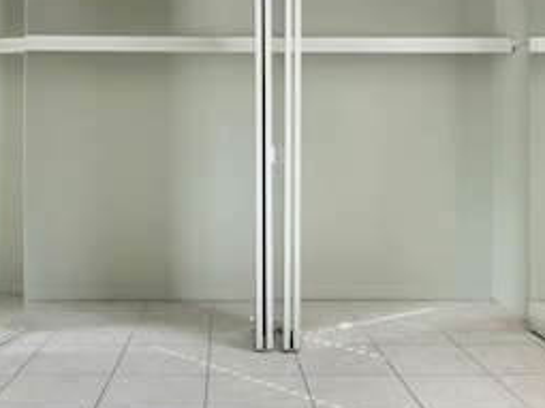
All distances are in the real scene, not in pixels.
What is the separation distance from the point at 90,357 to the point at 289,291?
1044mm

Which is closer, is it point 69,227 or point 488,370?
point 488,370

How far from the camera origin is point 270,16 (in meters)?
3.28

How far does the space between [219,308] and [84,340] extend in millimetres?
960

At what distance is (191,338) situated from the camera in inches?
142

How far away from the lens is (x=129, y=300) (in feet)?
14.4

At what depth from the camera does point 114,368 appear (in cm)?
313

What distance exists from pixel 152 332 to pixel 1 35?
1.82m

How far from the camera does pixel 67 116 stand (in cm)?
426

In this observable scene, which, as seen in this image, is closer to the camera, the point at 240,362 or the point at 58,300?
the point at 240,362

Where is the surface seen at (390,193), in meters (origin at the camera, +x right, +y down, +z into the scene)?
(0.78, -0.08, 4.41)

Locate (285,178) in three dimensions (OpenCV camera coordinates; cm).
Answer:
(6, -14, 337)

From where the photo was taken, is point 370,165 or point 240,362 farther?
point 370,165

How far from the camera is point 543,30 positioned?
3.55 m

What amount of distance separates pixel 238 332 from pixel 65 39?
6.90ft

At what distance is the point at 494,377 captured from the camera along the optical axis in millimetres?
3090

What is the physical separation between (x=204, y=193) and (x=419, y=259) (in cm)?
152

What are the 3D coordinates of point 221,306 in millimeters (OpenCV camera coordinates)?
(-340, 656, 4298)

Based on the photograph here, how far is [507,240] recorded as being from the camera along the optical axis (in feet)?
14.2

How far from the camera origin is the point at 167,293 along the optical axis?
441 cm

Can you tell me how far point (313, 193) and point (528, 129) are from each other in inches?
54.7
